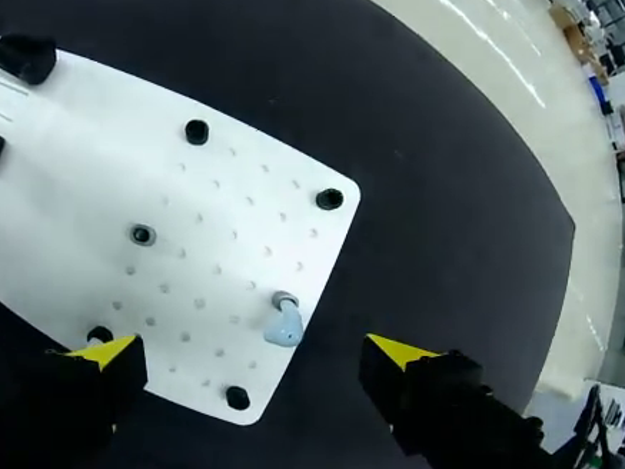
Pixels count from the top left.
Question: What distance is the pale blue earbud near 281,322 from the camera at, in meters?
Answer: The z-distance from the camera to the pale blue earbud near 281,322 is 0.133 m.

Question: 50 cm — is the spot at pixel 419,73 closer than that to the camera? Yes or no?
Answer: yes

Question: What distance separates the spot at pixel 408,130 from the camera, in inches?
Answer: The range from the camera to the spot at pixel 408,130 is 8.1 in.

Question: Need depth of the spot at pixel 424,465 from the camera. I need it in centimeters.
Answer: From the viewpoint of this photo, the spot at pixel 424,465 is 20.5 cm away.

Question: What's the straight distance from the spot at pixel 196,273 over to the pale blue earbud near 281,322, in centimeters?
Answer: The segment joining the spot at pixel 196,273 and the pale blue earbud near 281,322 has a length of 5.1 cm.

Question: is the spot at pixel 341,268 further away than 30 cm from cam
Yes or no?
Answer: no

